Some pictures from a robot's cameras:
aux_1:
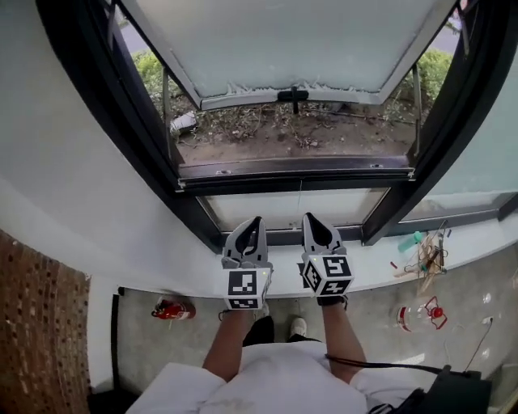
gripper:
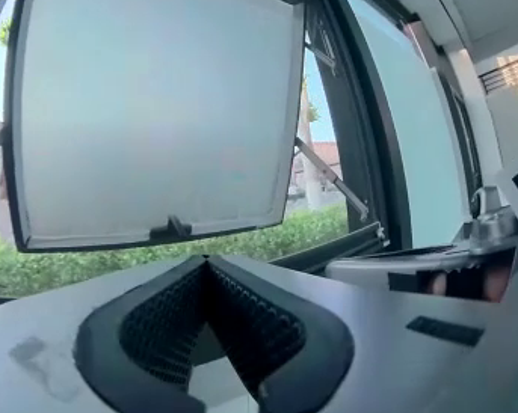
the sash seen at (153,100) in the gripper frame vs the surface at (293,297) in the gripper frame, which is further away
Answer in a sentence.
Between the sash seen at (153,100) in the gripper frame and the surface at (293,297) in the gripper frame, the one lying at greater depth is the sash seen at (153,100) in the gripper frame.
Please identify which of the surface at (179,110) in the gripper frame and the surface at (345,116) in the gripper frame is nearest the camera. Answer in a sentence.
Looking at the surface at (179,110) in the gripper frame and the surface at (345,116) in the gripper frame, what sits nearer the lens is the surface at (179,110) in the gripper frame.
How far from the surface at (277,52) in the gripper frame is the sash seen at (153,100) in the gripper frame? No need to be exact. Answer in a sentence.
From the sash seen at (153,100) in the gripper frame to the surface at (277,52) in the gripper frame it is 42 centimeters.
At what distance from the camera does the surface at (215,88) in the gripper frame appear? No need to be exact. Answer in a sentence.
The camera sees the surface at (215,88) in the gripper frame at a depth of 54 centimeters.
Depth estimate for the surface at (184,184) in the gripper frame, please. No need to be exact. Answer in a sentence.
The distance between the lens and the surface at (184,184) in the gripper frame is 59 centimeters.
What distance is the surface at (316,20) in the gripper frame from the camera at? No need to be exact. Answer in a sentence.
Relative to the camera, the surface at (316,20) in the gripper frame sits at a depth of 56 centimeters.
